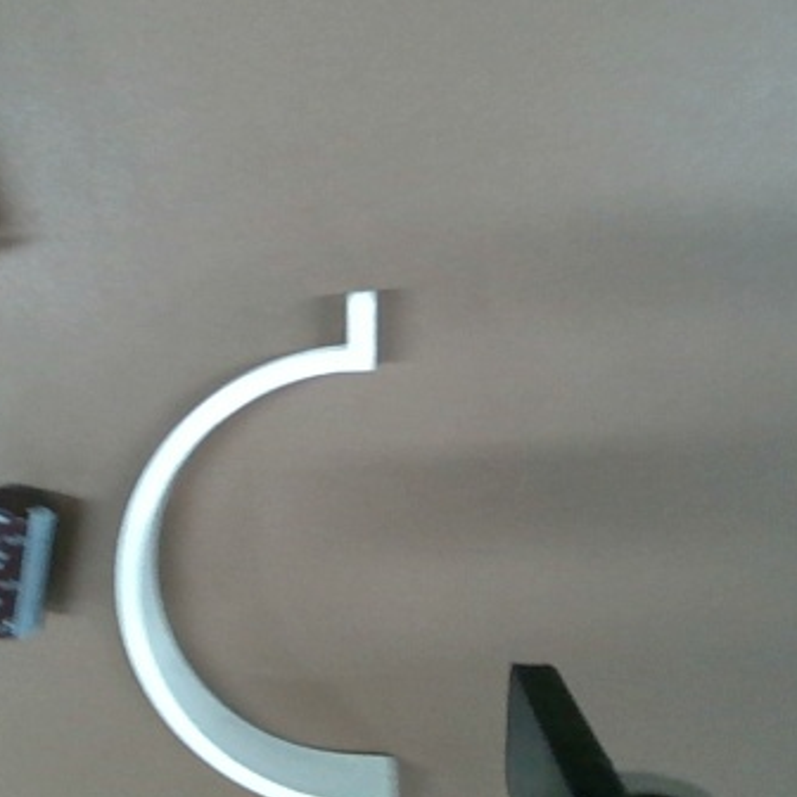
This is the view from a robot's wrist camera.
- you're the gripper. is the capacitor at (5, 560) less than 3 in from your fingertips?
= no
